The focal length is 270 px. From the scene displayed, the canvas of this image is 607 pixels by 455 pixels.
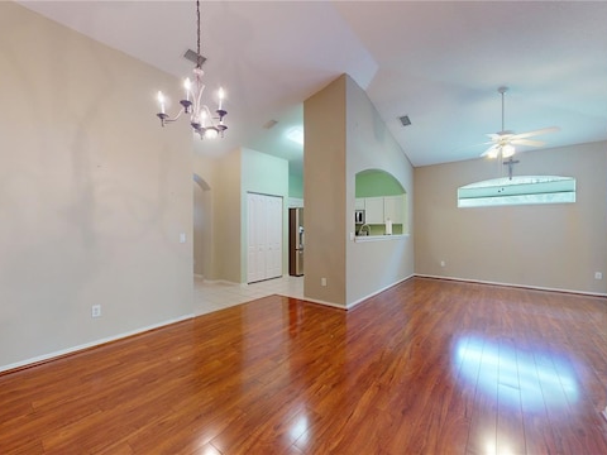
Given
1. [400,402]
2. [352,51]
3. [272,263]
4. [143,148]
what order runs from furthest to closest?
[272,263]
[352,51]
[143,148]
[400,402]

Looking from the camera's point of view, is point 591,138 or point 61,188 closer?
point 61,188

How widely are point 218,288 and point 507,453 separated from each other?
497 centimetres

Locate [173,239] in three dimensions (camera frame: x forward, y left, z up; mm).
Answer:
(3523, 1762, -163)

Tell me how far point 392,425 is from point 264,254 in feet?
16.8

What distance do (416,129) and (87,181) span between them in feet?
18.5

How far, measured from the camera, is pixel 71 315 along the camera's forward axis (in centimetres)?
258

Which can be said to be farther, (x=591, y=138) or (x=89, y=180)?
(x=591, y=138)

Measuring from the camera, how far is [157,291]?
3.33 meters

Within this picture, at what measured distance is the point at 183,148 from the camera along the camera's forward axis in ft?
11.9

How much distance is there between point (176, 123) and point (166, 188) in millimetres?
906

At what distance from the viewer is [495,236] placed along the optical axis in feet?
21.7

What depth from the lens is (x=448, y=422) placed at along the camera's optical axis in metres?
1.87

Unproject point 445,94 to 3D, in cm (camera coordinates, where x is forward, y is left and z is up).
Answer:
(449, -217, 207)

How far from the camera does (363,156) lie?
4840mm

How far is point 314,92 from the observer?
457cm

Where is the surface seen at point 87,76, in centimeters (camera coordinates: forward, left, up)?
(271, 231, 161)

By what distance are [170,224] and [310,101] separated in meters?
3.06

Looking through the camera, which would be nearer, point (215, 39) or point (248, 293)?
point (215, 39)

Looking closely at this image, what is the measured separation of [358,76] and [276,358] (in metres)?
4.11

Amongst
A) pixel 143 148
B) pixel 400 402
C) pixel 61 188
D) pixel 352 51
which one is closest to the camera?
pixel 400 402

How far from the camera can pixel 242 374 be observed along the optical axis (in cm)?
233

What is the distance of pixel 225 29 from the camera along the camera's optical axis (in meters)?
3.11
